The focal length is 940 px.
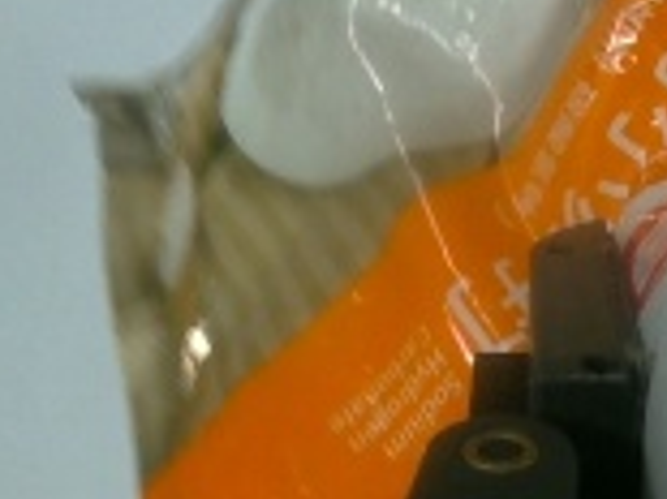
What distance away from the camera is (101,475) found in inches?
7.84

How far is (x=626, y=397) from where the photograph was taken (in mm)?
79

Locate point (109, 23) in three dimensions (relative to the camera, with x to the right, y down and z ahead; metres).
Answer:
(-0.057, -0.059, 0.262)

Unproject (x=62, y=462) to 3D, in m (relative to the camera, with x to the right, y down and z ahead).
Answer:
(-0.054, 0.044, 0.206)

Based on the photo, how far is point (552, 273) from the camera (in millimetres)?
104

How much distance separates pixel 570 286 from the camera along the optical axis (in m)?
0.098

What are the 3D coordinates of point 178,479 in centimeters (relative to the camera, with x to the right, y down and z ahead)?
(-3.0, 4.6, 19.7)

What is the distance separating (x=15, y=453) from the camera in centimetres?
21.4

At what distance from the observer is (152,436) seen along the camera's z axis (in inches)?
8.01

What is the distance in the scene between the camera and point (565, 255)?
0.110m

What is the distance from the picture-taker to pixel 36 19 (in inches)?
11.12

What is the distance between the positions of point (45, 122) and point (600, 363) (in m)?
0.205

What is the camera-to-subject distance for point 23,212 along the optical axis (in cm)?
24.8
